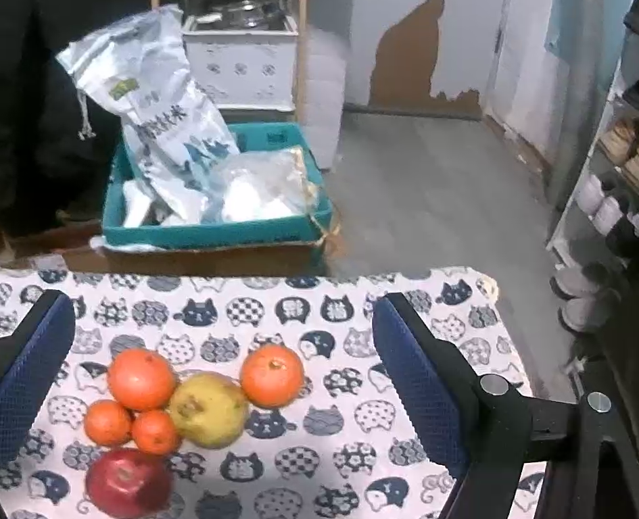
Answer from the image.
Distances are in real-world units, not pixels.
point (357, 313) / point (25, 482) distance: 39.0cm
point (368, 237) camera depth: 117.0cm
closest to lens, point (98, 178) or point (357, 313): Point (357, 313)
point (25, 482) depth (from camera): 27.5cm
viewer distance to point (310, 240): 64.6cm
